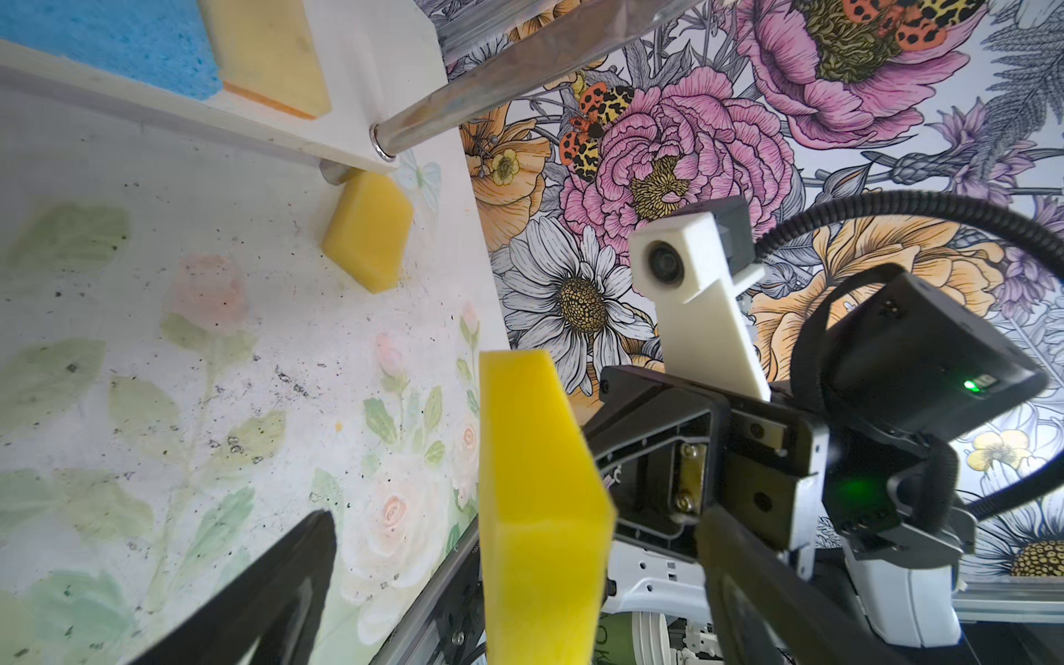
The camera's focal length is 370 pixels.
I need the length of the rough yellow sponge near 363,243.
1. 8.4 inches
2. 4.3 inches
2. 4.3 inches
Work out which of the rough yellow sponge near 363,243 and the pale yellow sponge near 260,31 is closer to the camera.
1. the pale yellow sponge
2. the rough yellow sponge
1. the pale yellow sponge
